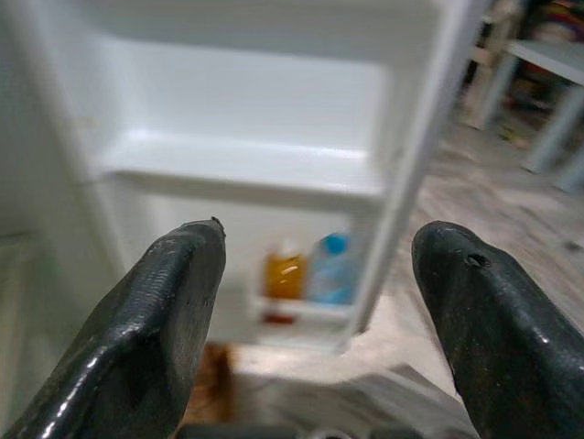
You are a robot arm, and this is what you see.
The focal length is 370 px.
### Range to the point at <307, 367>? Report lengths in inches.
Approx. 35.5 inches

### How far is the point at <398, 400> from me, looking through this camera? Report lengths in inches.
Approx. 34.2 inches

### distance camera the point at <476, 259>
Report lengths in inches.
Approx. 2.9 inches

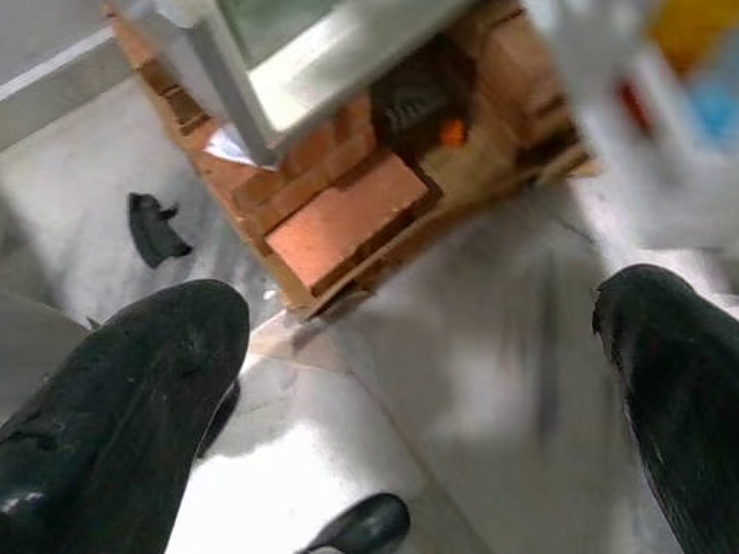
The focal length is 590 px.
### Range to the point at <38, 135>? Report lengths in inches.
Approx. 34.9 inches

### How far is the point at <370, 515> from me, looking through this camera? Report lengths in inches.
Approx. 24.9 inches

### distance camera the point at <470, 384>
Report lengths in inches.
Approx. 27.7 inches

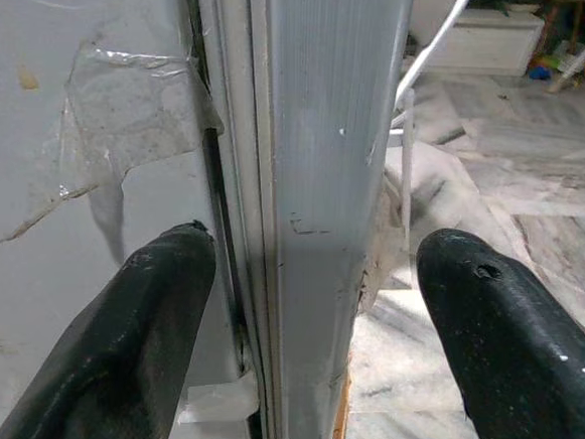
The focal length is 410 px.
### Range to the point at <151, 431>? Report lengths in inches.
Approx. 2.6 inches

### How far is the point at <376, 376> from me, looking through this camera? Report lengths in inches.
Approx. 33.8 inches

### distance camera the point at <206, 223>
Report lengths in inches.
Approx. 4.1 inches

